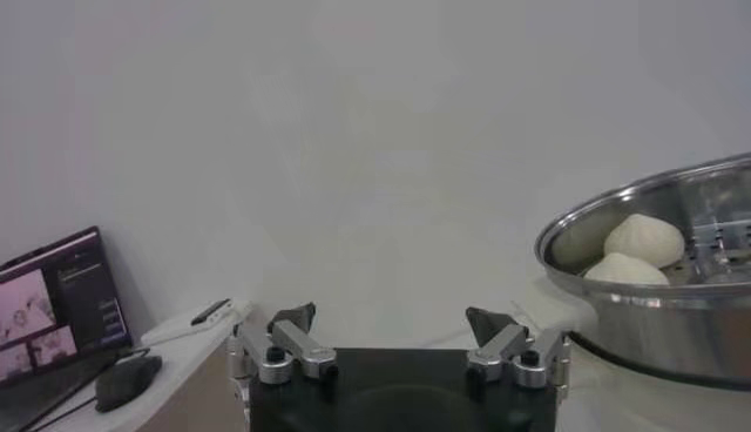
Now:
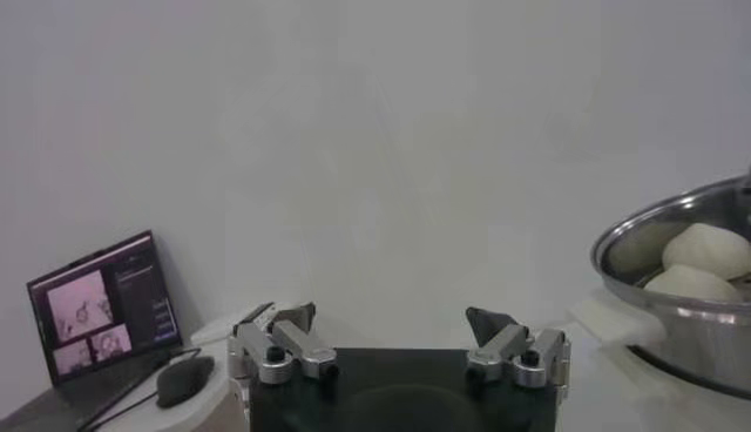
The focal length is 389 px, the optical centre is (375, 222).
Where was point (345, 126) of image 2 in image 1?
[302, 118]
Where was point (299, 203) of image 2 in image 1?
[255, 197]
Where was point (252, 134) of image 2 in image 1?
[205, 126]
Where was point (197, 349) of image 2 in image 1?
[146, 349]
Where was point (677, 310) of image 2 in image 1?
[610, 296]
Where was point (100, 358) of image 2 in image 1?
[41, 363]
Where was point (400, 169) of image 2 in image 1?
[358, 163]
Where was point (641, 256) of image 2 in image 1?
[582, 247]
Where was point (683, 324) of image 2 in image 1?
[615, 309]
